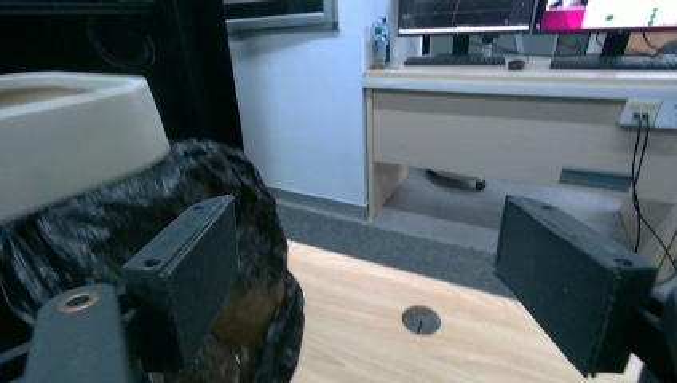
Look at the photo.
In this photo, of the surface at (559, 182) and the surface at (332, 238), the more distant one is the surface at (332, 238).
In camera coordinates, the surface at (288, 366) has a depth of 0.23 m.
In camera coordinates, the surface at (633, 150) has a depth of 1.15 m.
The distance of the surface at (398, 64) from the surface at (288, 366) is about 1.55 m.
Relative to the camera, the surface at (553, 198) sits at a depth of 1.84 m.
